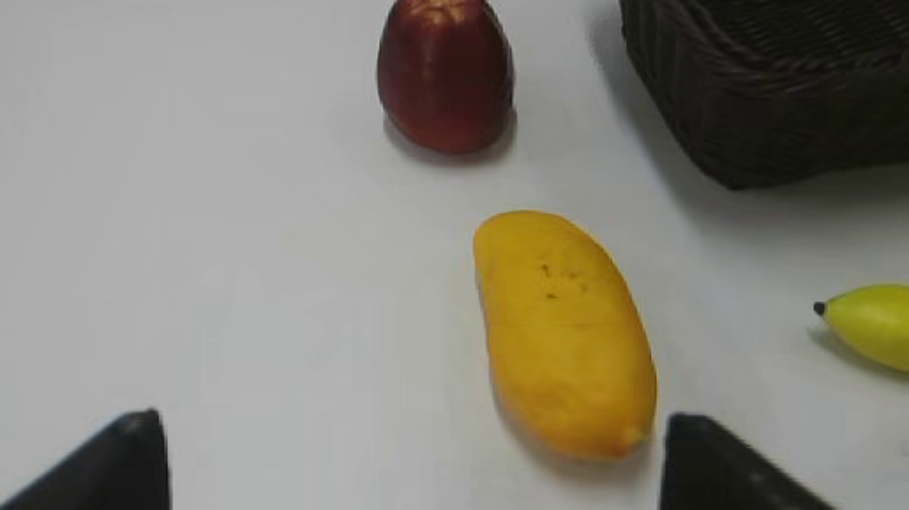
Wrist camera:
Operator: Would a move to the left bring the gripper in line with the apple? Answer yes or no.
Robot: no
Operator: Test item: indicate whether the mango is located left or right of the gripper.
Robot: right
Operator: Teleop check — nudging the hand 200 mm forward, would it still be short of the apple? Answer yes or no.
Robot: yes
Operator: What is the forward (approach-axis) distance from the jaw tips to the mango?
Robot: 203 mm
